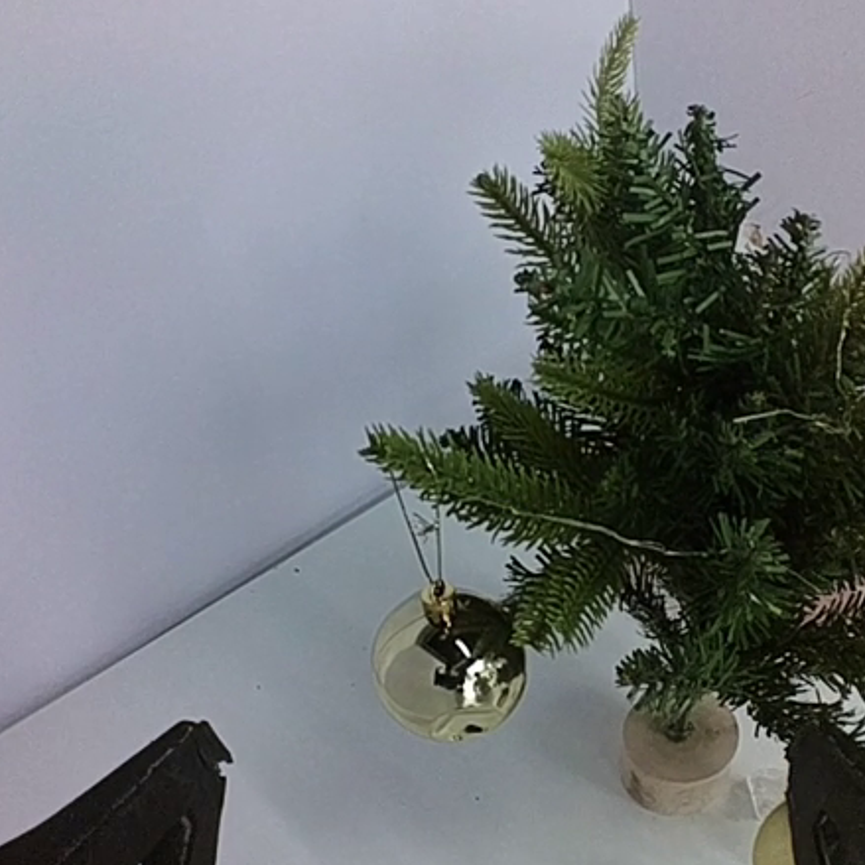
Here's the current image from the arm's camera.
Q1. Along the direction of approach, how far does the gold bauble at pixel <446, 663> lie ahead of the tips in mm? Just the number.
A1. 102

Q2. Determine if the gold bauble at pixel <446, 663> is positioned left of the end effector.
A2. Yes.

